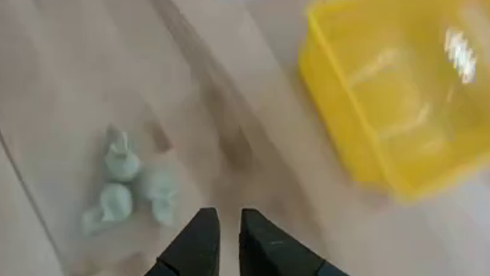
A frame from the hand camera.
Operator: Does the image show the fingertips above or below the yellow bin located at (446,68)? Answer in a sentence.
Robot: The fingertips appear below the yellow bin located at (446,68) in the image.
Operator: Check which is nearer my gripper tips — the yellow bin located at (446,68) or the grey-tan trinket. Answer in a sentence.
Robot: Of the yellow bin and the grey-tan trinket, the one the claw is nearest to is the grey-tan trinket.
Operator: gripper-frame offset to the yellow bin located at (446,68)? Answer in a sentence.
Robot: The TCP reaches the yellow bin located at (446,68) after a tool-frame translation of 16.0 cm to the right, 2.1 cm up and 18.3 cm forward.
